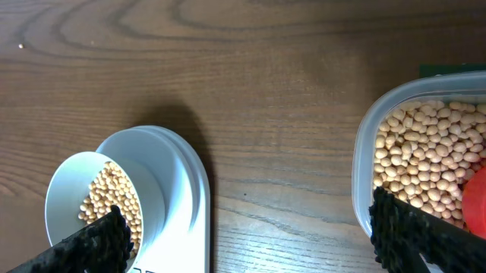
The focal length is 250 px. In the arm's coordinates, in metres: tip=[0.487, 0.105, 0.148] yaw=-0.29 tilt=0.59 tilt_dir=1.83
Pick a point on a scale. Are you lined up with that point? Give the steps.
Scale: at (149, 144)
Where the gripper would land: (293, 181)
Gap right in the picture ≈ -0.139 m
Gap up in the picture ≈ 0.035 m
Picture right, in the arm's axes = (cos(yaw), sin(yaw)) = (cos(-0.29), sin(-0.29)) = (0.958, -0.286)
Picture up, in the arm's axes = (-sin(yaw), cos(yaw)) = (0.286, 0.958)
Move = gap right × picture right + gap up × picture up = -0.139 × (0.958, -0.286) + 0.035 × (0.286, 0.958) = (-0.123, 0.073) m
Target = tip + move = (0.487, 0.105) + (-0.123, 0.073) = (0.364, 0.178) m
Length of the move = √((-0.123)² + 0.073²) = 0.143 m
Lined up (within 0.02 m)? 0.143 ≥ 0.02, so no
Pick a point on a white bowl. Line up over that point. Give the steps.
White bowl: at (68, 190)
Where the gripper would land: (293, 181)
Gap right in the picture ≈ -0.215 m
Gap up in the picture ≈ -0.012 m
Picture right, in the arm's axes = (cos(yaw), sin(yaw)) = (cos(-0.29), sin(-0.29)) = (0.958, -0.286)
Picture up, in the arm's axes = (-sin(yaw), cos(yaw)) = (0.286, 0.958)
Move = gap right × picture right + gap up × picture up = -0.215 × (0.958, -0.286) + (-0.012) × (0.286, 0.958) = (-0.209, 0.050) m
Target = tip + move = (0.487, 0.105) + (-0.209, 0.050) = (0.278, 0.155) m
Length of the move = √((-0.209)² + 0.050²) = 0.215 m
Lined up before the move (within 0.02 m)? 0.215 ≥ 0.02, so no
